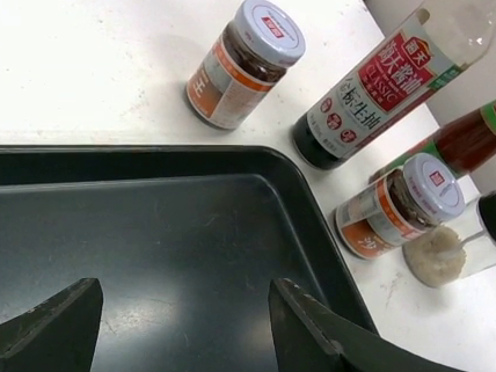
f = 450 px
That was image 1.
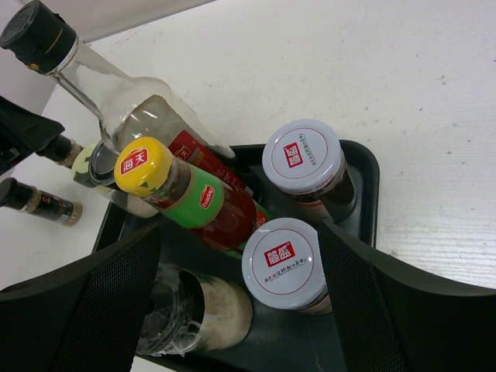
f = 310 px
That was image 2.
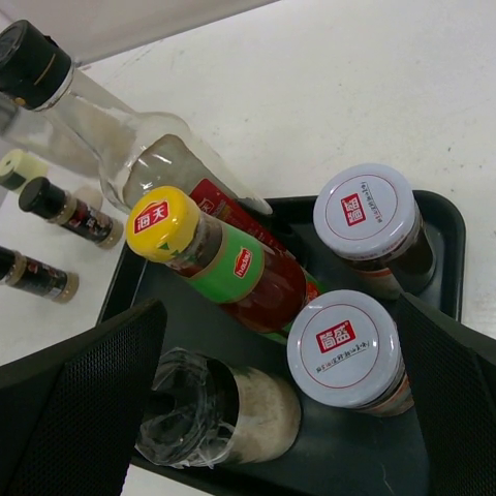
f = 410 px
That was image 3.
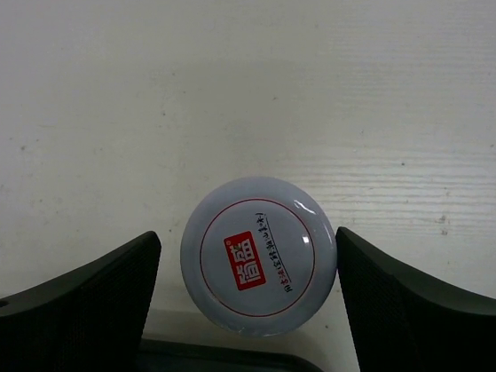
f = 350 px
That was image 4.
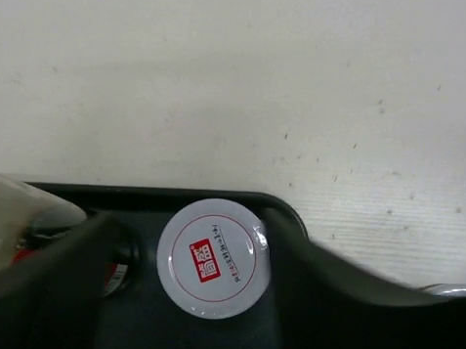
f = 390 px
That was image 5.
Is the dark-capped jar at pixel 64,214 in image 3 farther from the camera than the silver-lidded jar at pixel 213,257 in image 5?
Yes.
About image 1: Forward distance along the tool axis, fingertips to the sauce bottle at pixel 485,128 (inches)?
10 inches.
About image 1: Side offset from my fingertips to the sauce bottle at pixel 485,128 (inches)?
10 inches right.
